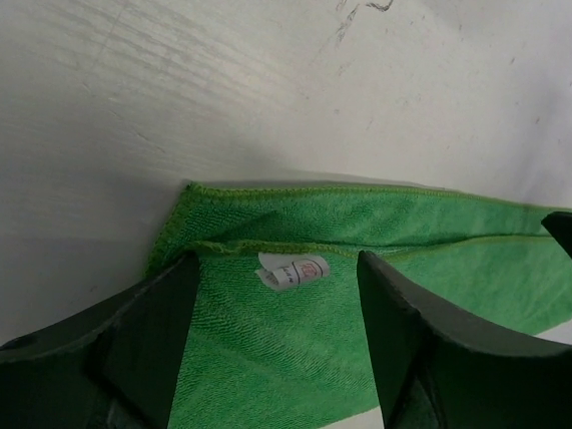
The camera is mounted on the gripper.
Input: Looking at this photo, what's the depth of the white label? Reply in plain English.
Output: I'd estimate 14.3 centimeters.
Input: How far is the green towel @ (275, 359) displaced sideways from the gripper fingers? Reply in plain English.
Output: I'd say 0.3 centimeters to the left.
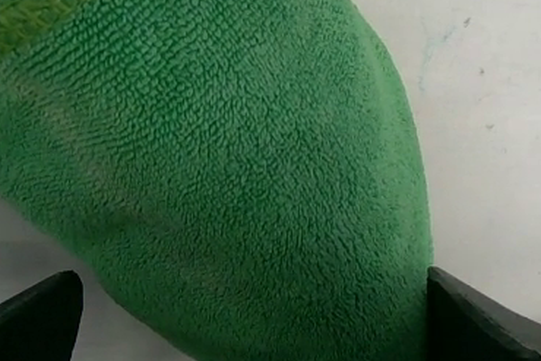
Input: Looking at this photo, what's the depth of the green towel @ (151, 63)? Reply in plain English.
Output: I'd estimate 9.4 centimeters.
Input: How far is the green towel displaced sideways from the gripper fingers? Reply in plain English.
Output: I'd say 1.3 centimeters to the left.
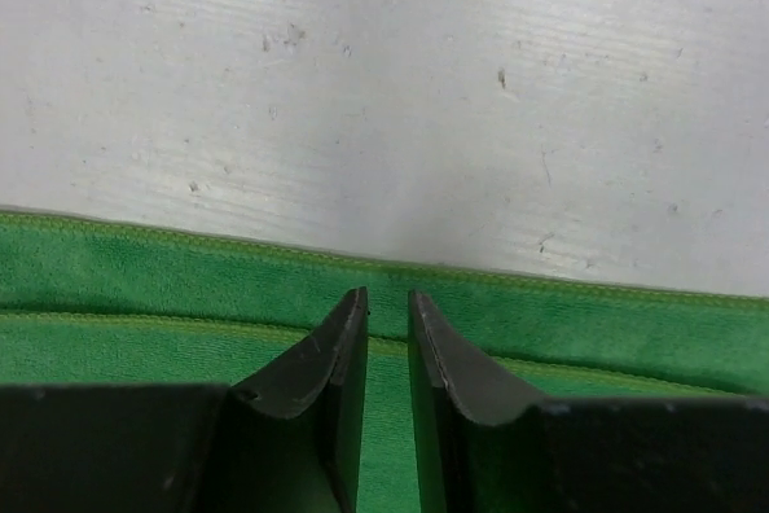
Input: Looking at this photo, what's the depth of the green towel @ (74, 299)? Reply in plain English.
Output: I'd estimate 18.1 centimeters.
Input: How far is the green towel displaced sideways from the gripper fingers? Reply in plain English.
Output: I'd say 11.2 centimeters to the left.
